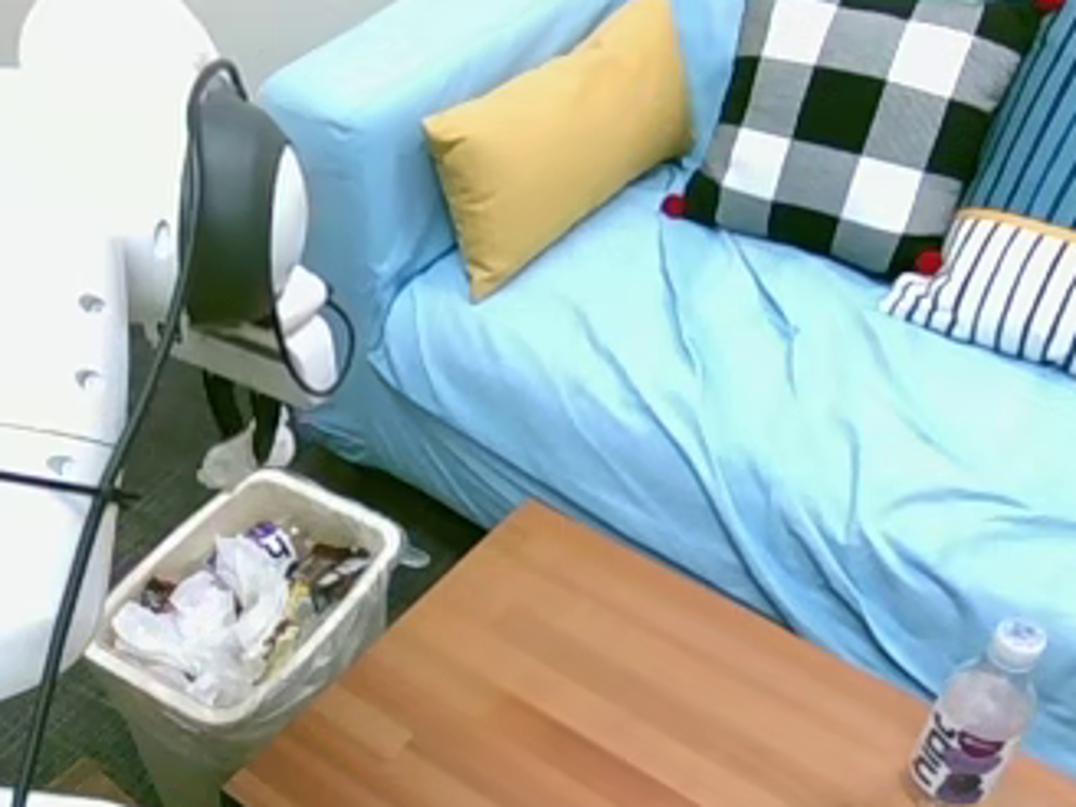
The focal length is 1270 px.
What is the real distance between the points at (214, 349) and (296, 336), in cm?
10.6
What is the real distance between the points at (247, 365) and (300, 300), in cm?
9.2
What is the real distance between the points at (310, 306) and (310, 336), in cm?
2.5
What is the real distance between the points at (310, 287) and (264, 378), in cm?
9.5
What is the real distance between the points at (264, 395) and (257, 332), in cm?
8.4
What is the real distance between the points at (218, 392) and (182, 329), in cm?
6.8
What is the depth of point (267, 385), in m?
1.127
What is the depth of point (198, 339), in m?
1.148
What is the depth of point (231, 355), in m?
1.133
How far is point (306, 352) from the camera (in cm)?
107.7
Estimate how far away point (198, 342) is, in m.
1.150
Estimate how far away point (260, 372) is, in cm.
112.2
